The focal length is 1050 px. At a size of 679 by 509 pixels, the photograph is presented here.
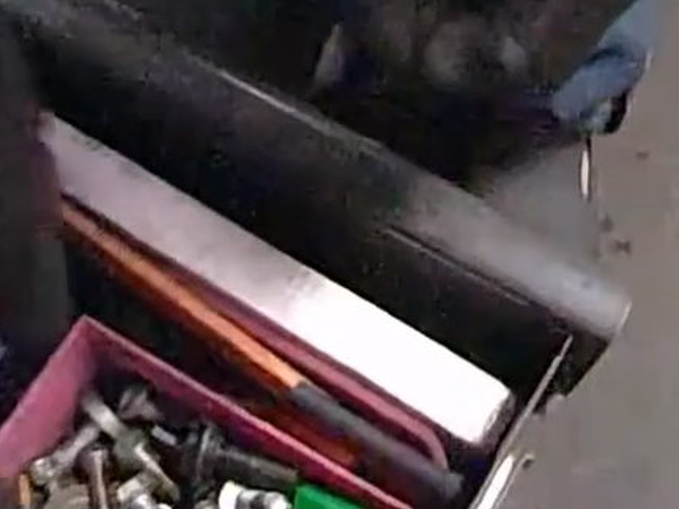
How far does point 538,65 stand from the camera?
0.762 ft

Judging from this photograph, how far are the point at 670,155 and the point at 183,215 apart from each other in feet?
1.949

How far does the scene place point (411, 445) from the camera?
317 mm

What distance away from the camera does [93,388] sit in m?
0.341

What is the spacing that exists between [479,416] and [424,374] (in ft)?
0.071

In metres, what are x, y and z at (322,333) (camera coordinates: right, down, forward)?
(-0.006, 0.025, 0.330)

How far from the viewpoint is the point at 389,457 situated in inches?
12.40

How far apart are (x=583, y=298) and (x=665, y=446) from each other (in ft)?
1.654

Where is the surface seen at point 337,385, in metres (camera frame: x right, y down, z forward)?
(-0.001, 0.041, 0.326)

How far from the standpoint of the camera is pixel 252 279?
33.1 cm

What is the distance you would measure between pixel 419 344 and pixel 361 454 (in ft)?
0.128

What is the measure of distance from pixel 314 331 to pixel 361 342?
0.015 m

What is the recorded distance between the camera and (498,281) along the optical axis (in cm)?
31.3

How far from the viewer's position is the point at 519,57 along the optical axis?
233 mm

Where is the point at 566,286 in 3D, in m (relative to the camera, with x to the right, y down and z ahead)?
(0.066, 0.009, 0.305)

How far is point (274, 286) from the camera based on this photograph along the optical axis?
332 mm

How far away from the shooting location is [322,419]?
0.321 m

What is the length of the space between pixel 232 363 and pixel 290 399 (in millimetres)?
22
